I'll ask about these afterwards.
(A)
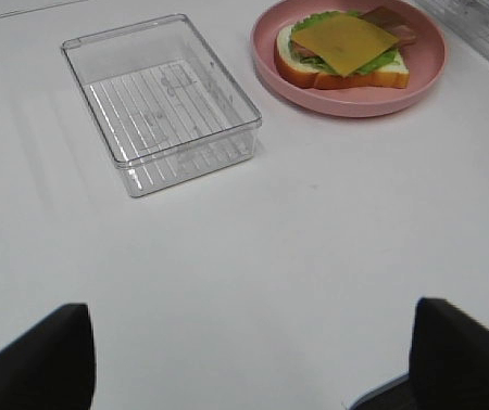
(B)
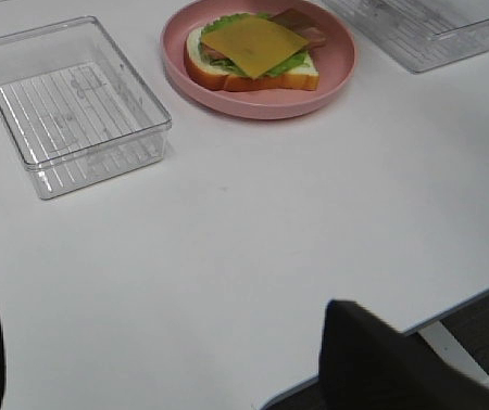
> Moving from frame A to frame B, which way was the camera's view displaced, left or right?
Right
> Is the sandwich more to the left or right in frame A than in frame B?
Right
